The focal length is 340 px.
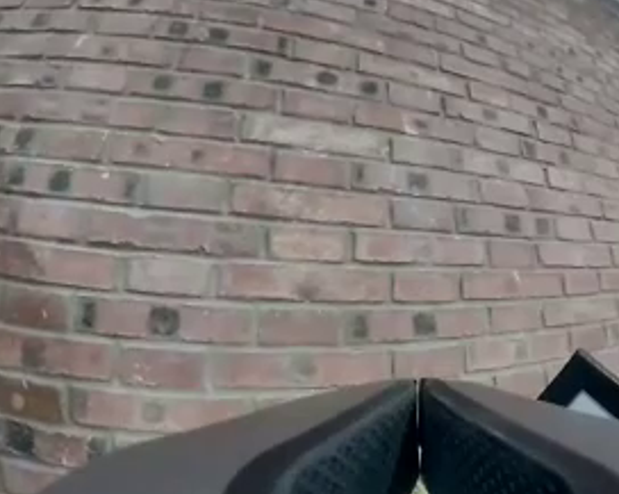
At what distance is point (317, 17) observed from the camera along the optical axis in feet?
2.032

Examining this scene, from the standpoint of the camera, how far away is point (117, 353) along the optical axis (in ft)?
1.498

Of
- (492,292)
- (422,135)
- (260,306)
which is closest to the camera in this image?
(260,306)

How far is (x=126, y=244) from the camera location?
0.488 metres

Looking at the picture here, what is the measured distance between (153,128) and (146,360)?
0.334 meters

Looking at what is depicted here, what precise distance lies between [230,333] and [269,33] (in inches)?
20.62

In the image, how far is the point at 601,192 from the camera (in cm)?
63.7

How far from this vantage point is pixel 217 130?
540 mm

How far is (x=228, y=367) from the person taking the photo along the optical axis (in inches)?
18.51

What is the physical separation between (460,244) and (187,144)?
1.553 ft

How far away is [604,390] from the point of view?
0.127 meters

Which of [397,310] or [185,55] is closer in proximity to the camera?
[397,310]

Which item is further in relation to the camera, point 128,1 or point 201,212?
point 128,1

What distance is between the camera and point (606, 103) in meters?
0.721

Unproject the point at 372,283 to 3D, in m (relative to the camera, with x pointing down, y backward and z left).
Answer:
(0.056, -0.519, -0.092)

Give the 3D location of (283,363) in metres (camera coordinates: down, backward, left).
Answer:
(0.159, -0.480, 0.040)

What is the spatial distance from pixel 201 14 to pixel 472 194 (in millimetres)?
616

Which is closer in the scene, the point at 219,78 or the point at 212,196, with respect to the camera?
the point at 212,196

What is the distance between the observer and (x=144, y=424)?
441 millimetres

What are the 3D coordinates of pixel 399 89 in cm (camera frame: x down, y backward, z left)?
(-30.5, -60.8, -16.2)

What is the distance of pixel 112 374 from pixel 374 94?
1.987 feet

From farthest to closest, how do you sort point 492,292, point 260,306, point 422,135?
point 422,135, point 492,292, point 260,306

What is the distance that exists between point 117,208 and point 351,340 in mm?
384
